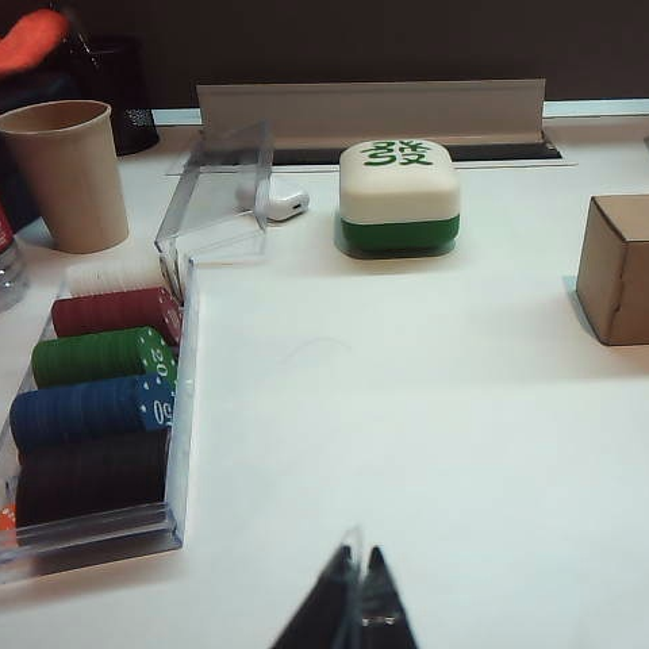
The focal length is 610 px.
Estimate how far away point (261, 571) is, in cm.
23.9
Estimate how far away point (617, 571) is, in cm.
23.8
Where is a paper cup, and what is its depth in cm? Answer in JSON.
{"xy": [61, 145], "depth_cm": 40.4}
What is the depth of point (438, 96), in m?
0.65
